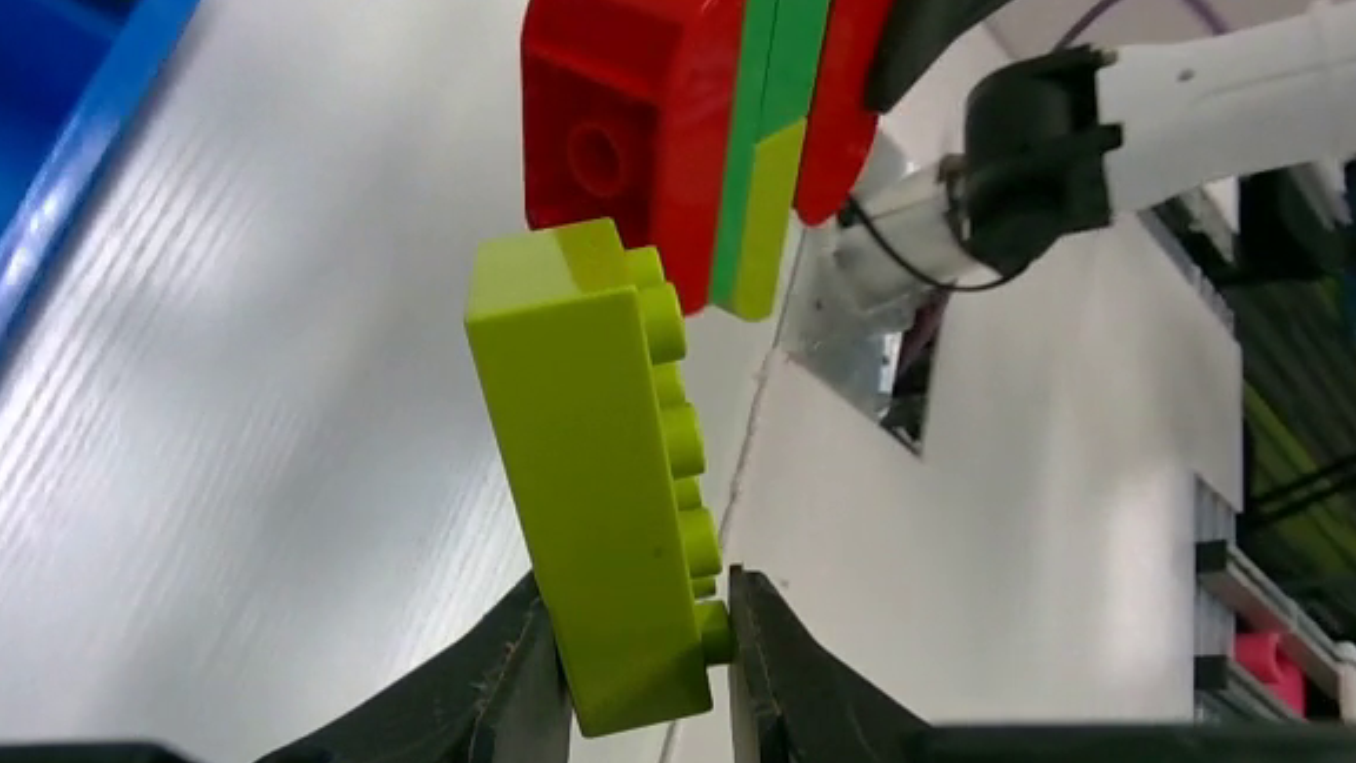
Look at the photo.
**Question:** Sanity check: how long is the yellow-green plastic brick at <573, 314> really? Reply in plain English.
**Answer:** My estimate is 0.067m.

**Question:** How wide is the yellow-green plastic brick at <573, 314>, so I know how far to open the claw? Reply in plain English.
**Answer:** Close to 0.024m.

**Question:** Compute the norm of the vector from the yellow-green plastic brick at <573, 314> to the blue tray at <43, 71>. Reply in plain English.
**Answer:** Approximately 0.272m.

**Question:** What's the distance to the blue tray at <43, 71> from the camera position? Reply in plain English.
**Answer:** It's roughly 0.274m from the lens.

